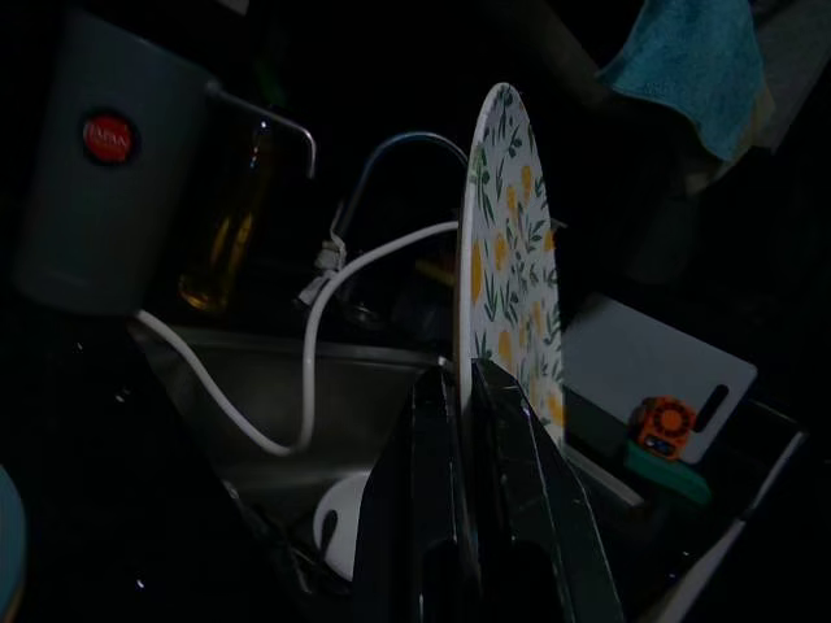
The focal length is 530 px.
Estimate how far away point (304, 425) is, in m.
0.492
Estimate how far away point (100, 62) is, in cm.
40.2
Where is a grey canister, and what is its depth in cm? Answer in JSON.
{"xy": [127, 107], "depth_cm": 41.4}
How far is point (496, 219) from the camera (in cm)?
15.2
